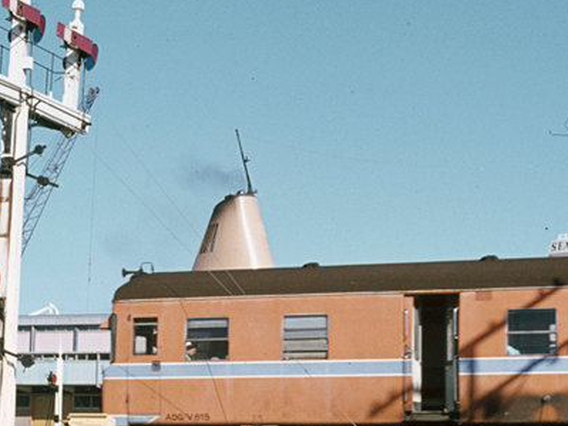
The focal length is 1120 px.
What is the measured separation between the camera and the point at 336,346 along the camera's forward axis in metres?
20.8

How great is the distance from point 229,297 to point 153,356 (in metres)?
1.99

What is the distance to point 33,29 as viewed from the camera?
2043 cm

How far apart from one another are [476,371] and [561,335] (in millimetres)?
1620

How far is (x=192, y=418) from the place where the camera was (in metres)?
21.4

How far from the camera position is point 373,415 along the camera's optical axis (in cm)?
2046

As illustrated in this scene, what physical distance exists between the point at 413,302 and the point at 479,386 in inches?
77.0

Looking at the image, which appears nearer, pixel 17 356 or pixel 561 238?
pixel 17 356

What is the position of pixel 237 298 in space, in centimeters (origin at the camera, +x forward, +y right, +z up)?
(2155, -91, -165)

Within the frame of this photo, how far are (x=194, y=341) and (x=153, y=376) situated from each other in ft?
3.54

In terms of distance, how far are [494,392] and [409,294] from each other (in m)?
2.35

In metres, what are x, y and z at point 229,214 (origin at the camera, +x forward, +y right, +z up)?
(25.47, -1.23, -0.03)

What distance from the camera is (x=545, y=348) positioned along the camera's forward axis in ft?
65.2

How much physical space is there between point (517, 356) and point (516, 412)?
98cm

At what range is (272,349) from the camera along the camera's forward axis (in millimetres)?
21169

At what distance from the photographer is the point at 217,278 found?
21906 millimetres

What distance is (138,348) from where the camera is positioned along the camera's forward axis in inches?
873

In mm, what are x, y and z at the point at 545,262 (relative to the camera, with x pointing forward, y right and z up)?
(20337, 4741, -905)

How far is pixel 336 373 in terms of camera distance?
68.0 feet
